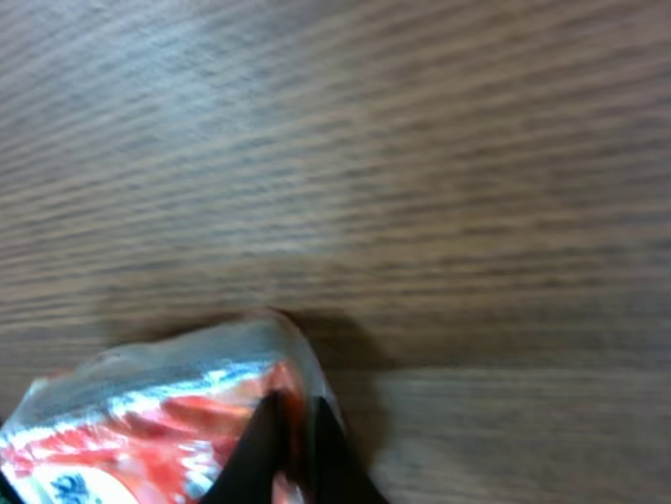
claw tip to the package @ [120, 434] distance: 0.04 metres.
